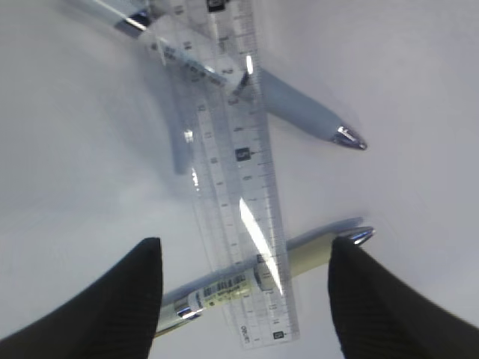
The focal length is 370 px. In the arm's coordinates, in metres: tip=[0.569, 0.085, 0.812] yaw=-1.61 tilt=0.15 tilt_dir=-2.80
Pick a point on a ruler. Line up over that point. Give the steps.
Ruler: pixel (203, 39)
Where the gripper would land: (242, 208)
Offset right in the image ≈ -0.012 m
Offset up in the image ≈ 0.066 m
Image right, in the arm's axes = (cos(yaw), sin(yaw)) = (cos(-1.61), sin(-1.61)) = (-0.039, -0.999)
Image up, in the arm's axes = (-sin(yaw), cos(yaw)) = (0.999, -0.039)
Move = offset right · image right + offset up · image up = -0.012 · (-0.039, -0.999) + 0.066 · (0.999, -0.039) = (0.066, 0.009) m
Goal = tip + move = (0.569, 0.085) + (0.066, 0.009) = (0.635, 0.094) m
Distance to move = √(0.066² + 0.009²) = 0.067 m
Lined up before moving (within 0.02 m)? 0.067 ≥ 0.02, so no
